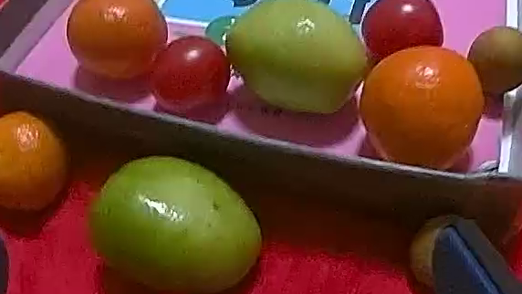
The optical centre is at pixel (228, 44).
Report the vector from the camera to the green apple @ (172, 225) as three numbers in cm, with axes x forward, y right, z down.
(15.8, -1.5, 4.4)
